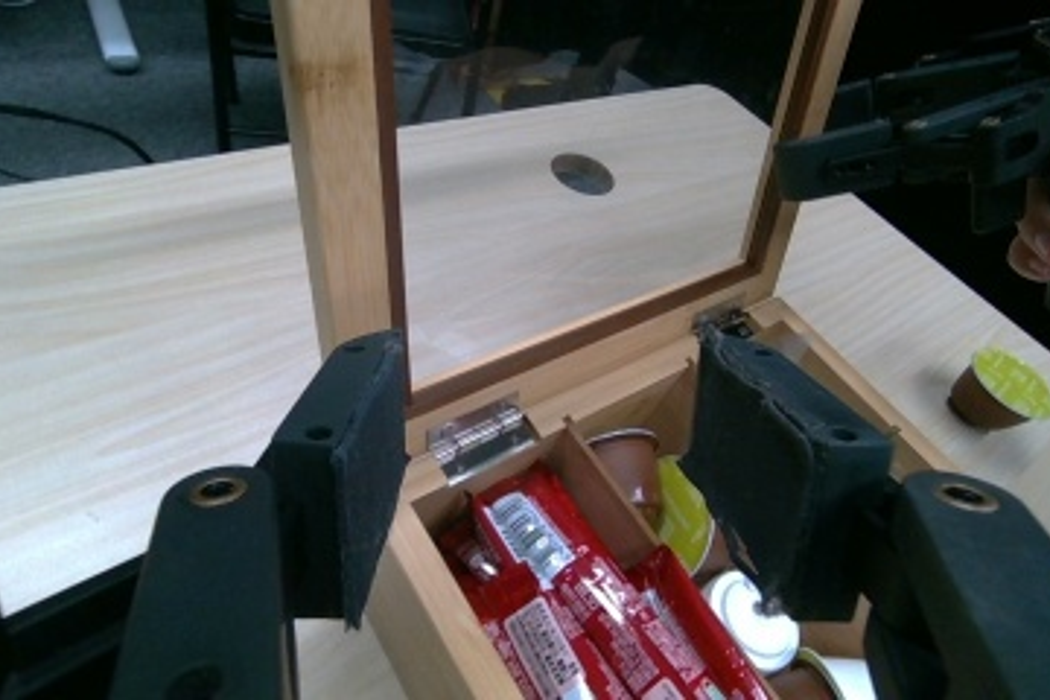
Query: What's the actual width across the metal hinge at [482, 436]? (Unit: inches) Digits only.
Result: 0.7
